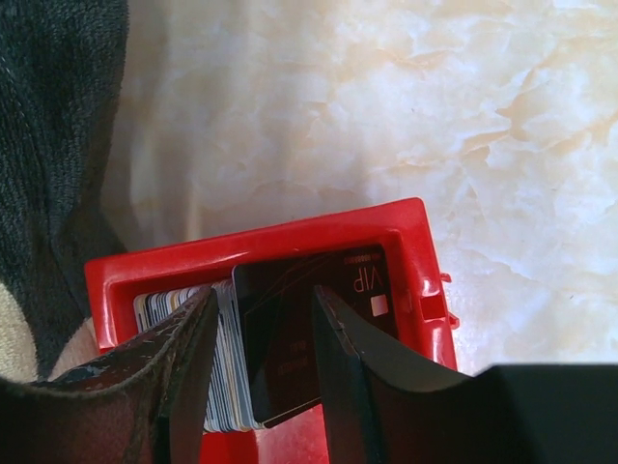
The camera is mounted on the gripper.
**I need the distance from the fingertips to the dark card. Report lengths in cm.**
0.9cm

